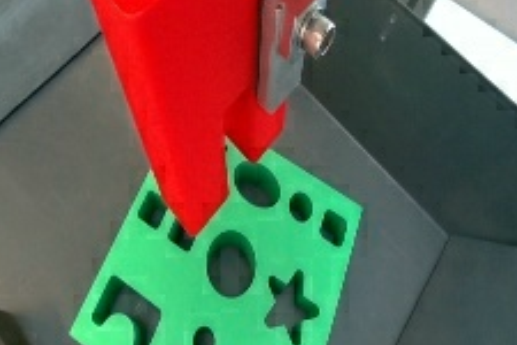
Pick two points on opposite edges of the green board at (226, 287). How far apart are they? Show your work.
True size ~ 22.9 cm
Opposite edges: (120, 234), (327, 338)
Size in the image = sqrt((327 - 120)**2 + (338 - 234)**2) = 232 px
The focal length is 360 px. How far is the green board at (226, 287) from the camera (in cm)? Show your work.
Distance = focal length * true size / size in the image = 360 * 22.9 / 232 = 35.5 cm
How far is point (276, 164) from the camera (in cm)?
41.9
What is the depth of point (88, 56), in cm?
51.9
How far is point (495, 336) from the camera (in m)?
0.350
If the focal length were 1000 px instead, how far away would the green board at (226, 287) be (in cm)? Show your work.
Distance = focal length * true size / size in the image = 1000 * 22.9 / 232 = 98.7 cm
